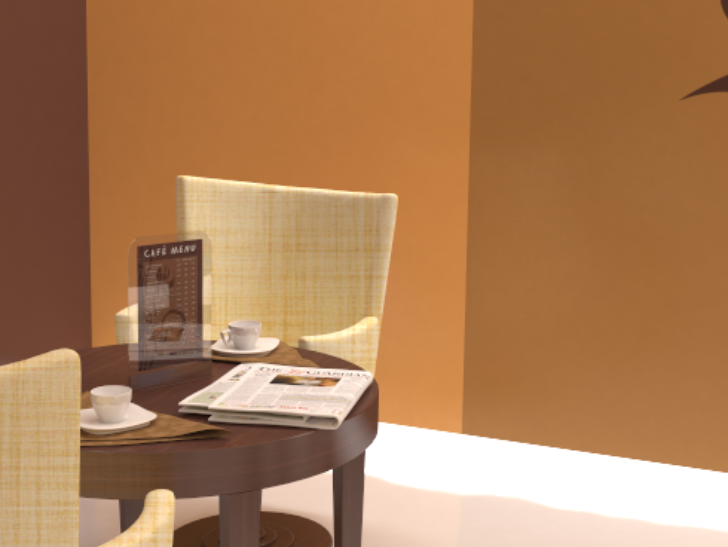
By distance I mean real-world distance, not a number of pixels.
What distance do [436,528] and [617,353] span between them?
82 centimetres

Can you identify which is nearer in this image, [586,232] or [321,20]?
[586,232]

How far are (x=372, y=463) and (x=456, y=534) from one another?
0.68m

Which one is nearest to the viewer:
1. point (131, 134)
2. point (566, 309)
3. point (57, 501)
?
point (57, 501)

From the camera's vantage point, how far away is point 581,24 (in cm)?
408

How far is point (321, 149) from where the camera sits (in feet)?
15.0

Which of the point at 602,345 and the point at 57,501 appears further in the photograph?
the point at 602,345

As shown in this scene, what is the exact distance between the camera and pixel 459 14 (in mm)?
4261

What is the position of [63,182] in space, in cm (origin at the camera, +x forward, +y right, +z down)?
(490, -107, -33)

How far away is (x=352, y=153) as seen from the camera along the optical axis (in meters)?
4.52

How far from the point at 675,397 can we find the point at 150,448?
6.89 feet

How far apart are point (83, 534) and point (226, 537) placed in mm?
1441

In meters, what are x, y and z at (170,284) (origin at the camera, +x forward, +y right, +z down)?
(2.98, -0.42, 0.02)

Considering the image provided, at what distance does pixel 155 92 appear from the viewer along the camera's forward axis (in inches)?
190

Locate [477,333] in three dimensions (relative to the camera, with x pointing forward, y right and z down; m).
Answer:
(4.42, 0.38, 0.20)

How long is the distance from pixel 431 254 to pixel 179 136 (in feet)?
3.46

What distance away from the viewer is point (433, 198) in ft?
14.5

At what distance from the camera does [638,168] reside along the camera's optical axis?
4.08 meters

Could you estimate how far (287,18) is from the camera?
4547 mm

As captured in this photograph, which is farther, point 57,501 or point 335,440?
point 335,440

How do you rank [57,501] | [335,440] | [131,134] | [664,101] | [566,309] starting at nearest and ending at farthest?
[57,501] → [335,440] → [664,101] → [566,309] → [131,134]

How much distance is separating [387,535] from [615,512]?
730 mm

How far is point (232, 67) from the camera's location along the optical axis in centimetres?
468
